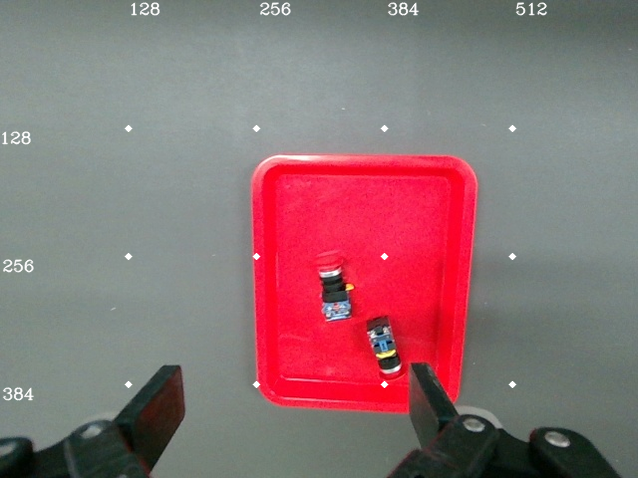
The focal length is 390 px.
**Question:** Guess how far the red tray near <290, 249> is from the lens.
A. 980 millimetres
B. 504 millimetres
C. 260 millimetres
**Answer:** B.

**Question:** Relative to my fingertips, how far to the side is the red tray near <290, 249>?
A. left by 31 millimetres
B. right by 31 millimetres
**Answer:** A.

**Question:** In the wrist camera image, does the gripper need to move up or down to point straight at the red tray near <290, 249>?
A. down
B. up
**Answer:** B.

